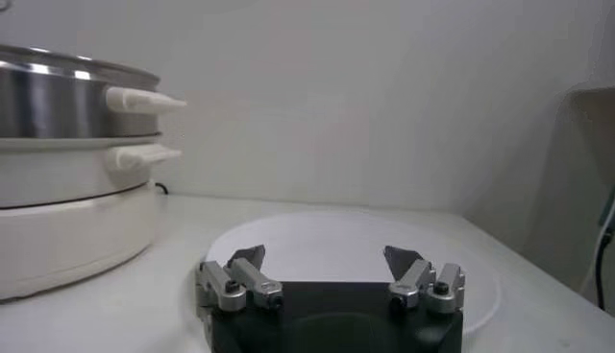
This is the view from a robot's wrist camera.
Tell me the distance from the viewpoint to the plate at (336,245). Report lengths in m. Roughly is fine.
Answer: That's 0.45 m.
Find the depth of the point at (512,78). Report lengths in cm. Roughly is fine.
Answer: Roughly 62 cm.
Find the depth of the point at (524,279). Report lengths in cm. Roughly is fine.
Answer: Looks like 39 cm.
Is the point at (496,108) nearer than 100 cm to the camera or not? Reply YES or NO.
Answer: YES
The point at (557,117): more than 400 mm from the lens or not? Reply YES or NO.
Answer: YES
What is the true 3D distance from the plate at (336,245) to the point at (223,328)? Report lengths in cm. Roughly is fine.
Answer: The distance is about 34 cm.
